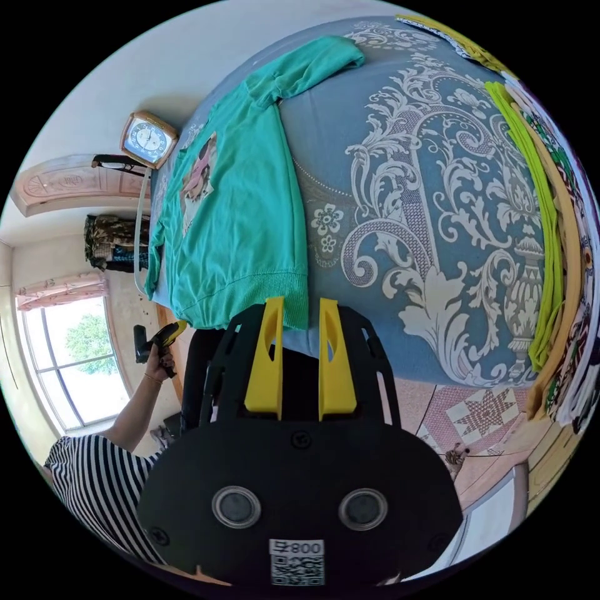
depth of the point at x=347, y=317 (cm): 10
the point at x=205, y=312 distance from viewpoint (cm): 31
depth to the point at x=185, y=422 (cm): 32
depth to the point at x=398, y=315 (cm): 14
the point at x=163, y=415 vs the point at x=241, y=222 farther: point at x=163, y=415
range to the point at x=260, y=244 (cm): 22
